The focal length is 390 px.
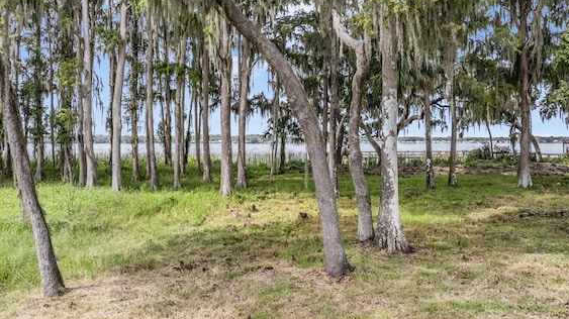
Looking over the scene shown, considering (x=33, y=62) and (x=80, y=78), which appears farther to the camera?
(x=33, y=62)

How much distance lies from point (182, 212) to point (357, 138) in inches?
232

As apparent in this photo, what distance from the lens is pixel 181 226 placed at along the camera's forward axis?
965 cm

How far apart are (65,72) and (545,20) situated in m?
18.7

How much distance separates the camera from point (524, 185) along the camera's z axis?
53.3 ft

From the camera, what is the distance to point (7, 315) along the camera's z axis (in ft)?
15.1

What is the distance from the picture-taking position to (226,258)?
6.96 metres

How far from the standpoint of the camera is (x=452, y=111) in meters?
16.5

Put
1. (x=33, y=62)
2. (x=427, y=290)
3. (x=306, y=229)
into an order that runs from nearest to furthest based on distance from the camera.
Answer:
(x=427, y=290) < (x=306, y=229) < (x=33, y=62)

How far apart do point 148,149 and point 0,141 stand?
5672 mm

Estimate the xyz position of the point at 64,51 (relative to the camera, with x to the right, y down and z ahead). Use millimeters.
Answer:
(-11377, -5563, 20322)

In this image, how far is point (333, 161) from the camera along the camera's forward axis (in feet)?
40.7

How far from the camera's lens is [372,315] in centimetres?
441

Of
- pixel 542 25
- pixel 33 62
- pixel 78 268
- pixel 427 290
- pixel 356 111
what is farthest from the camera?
pixel 33 62

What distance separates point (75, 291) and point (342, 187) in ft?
44.5

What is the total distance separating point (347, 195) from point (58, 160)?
24826 millimetres

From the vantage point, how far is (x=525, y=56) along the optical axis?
52.2 feet

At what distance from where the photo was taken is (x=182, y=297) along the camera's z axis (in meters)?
5.10

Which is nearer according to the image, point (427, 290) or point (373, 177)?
point (427, 290)

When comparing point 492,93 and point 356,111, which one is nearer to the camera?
point 356,111

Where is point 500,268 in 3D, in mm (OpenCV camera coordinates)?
(3362, 1688, 6047)

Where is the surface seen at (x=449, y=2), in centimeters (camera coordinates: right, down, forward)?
(318, -303, 745)

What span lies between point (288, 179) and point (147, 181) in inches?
292
